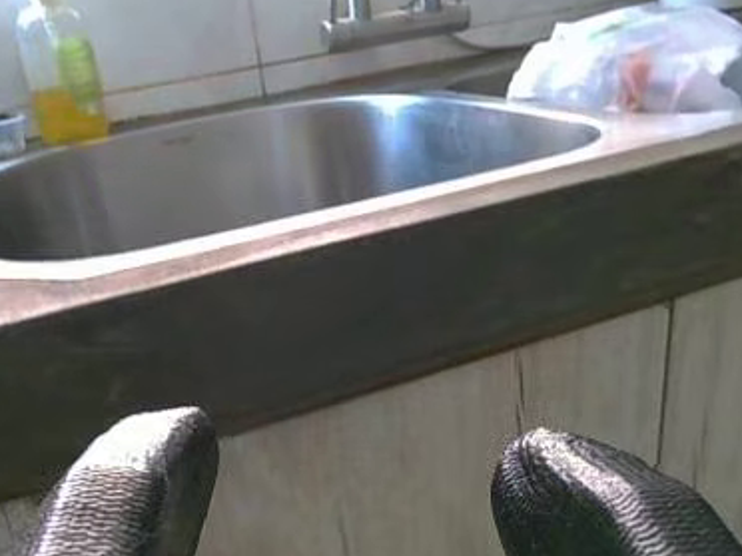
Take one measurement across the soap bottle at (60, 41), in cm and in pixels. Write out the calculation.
Real size ≈ 6.5 cm
Opposite edges: (20, 52), (86, 35)
Apparent size = √((86 − 20)² + (52 − 35)²) = 68 px
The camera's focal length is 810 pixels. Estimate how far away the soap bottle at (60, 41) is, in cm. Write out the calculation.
Distance = focal length × real size ÷ apparent size = 810 × 6.5 ÷ 68 = 77.4 cm
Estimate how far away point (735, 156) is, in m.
0.443
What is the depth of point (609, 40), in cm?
62.3
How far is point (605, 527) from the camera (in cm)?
7.5
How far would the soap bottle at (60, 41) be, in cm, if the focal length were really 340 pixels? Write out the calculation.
Distance = focal length × real size ÷ apparent size = 340 × 6.5 ÷ 68 = 32.5 cm
